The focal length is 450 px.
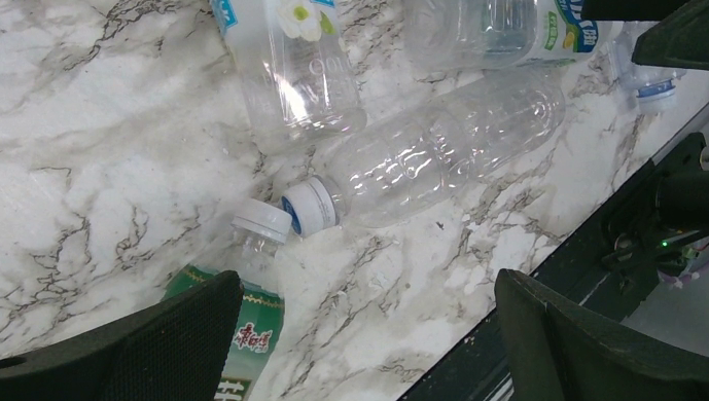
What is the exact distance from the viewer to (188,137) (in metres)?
0.269

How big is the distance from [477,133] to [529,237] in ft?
0.367

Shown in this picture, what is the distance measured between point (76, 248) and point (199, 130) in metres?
0.091

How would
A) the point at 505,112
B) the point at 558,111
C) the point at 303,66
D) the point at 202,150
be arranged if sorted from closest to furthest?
1. the point at 303,66
2. the point at 202,150
3. the point at 505,112
4. the point at 558,111

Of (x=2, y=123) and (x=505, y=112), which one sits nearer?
(x=2, y=123)

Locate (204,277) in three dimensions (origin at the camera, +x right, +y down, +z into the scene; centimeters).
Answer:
(-7.4, 3.8, 22.5)

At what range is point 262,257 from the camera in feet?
0.945

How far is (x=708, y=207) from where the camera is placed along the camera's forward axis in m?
0.400

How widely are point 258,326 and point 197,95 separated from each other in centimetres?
13.9

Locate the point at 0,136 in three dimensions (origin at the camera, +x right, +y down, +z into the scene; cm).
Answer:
(-17.3, -3.1, 23.3)

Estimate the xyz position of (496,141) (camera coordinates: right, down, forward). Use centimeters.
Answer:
(11.4, -4.7, 35.2)

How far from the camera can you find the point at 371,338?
0.323 metres

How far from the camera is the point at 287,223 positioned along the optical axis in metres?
0.249

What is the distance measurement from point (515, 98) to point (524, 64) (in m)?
0.036

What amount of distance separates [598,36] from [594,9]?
7.2 centimetres

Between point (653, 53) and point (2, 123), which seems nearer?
point (653, 53)

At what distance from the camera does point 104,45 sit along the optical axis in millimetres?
251

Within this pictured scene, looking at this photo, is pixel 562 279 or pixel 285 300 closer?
pixel 285 300

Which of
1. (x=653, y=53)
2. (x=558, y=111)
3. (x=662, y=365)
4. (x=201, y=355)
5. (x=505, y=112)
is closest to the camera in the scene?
(x=662, y=365)

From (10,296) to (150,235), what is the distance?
0.070 metres

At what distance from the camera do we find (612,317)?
17.14 inches

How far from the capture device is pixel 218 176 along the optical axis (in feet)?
0.906

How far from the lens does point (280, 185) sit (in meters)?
0.292
